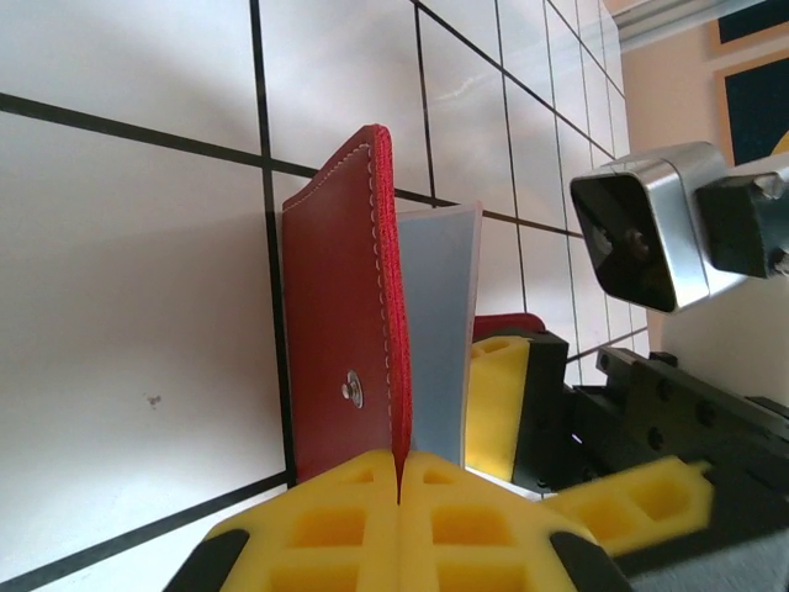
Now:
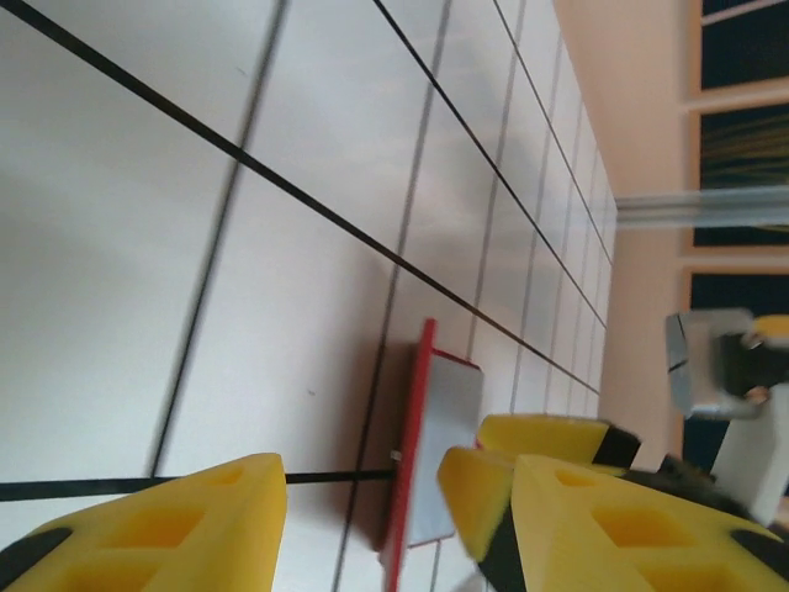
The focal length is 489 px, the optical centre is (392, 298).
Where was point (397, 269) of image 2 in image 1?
[271, 177]
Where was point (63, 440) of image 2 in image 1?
out of view
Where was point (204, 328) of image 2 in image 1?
out of view
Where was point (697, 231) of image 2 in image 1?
[722, 22]
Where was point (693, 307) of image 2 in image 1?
[734, 118]
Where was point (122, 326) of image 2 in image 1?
out of view
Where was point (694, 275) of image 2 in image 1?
[728, 79]
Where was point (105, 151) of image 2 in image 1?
out of view
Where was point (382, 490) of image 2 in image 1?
hidden
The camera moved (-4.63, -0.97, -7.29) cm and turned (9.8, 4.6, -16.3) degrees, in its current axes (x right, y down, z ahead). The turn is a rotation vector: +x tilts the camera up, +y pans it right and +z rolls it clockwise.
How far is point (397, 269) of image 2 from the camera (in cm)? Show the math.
Match in image 1: (271, 177)
Lens distortion: small
With the camera's turn undone = (271, 177) rotated by (-9.8, -4.6, 16.3) degrees = (261, 226)
Disparity in x = 261 − 397 = -136 px
Pixels from centre = 261 − 392 = -131 px
Depth = (focal length × move right − pixels from centre × move ahead) / disparity = (489 × (-4.63) − (-131) × (-7.29)) / (-136) = (-2264.07 − 954.99) / (-136) = -3219.06 / (-136) = 23.7 cm
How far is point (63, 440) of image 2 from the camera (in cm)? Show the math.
Match in image 1: out of view, so can't triangulate
Estimated depth ≈ 11.4 cm
